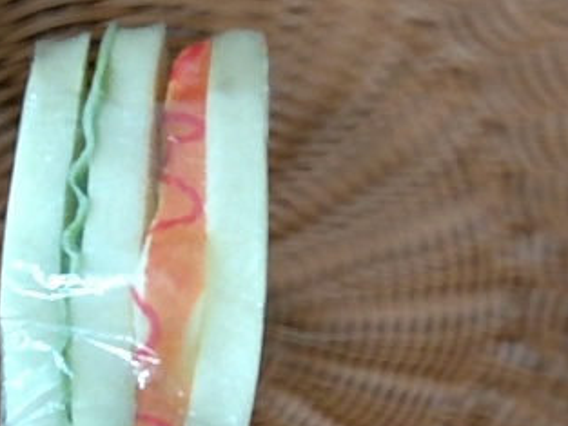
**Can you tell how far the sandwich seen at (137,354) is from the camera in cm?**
The distance from the camera to the sandwich seen at (137,354) is 12.5cm.

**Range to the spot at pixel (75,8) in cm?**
The camera is separated from the spot at pixel (75,8) by 17.8cm.

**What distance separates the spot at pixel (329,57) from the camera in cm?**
The camera sees the spot at pixel (329,57) at a depth of 19.2cm.

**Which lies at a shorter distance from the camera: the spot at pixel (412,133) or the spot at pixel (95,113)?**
The nearer to the camera, of the spot at pixel (412,133) and the spot at pixel (95,113), is the spot at pixel (95,113).

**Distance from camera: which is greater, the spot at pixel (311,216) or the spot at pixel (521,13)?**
Ranking the spot at pixel (311,216) and the spot at pixel (521,13) by depth, the farther comes out as the spot at pixel (311,216).

